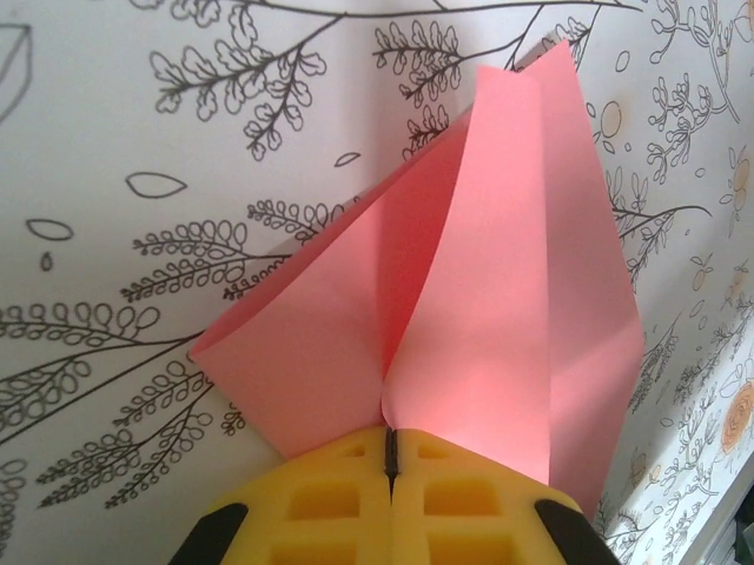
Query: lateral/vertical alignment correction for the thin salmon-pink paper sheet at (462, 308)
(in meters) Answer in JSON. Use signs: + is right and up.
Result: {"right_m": 0.014, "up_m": 0.027}
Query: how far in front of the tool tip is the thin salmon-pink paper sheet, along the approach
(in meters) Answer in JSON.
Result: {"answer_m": 0.011}
